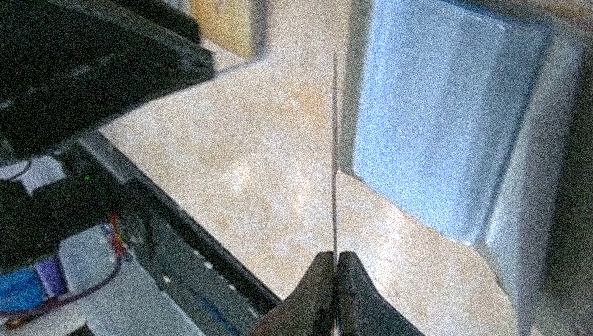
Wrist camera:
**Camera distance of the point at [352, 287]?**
Approx. 10.8 cm

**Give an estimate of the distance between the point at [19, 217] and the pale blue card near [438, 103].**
Approx. 46.3 cm

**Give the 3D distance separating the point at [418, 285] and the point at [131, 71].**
Approx. 17.0 cm

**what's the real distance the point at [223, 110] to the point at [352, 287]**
Approx. 24.2 cm

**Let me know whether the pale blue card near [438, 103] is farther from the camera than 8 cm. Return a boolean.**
True

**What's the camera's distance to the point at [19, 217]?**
Approx. 51.0 cm

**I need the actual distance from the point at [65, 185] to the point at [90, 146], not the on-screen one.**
Approx. 4.9 cm

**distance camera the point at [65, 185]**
Approx. 55.9 cm

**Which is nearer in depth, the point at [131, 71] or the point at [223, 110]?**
The point at [131, 71]

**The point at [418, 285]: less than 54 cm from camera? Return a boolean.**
True

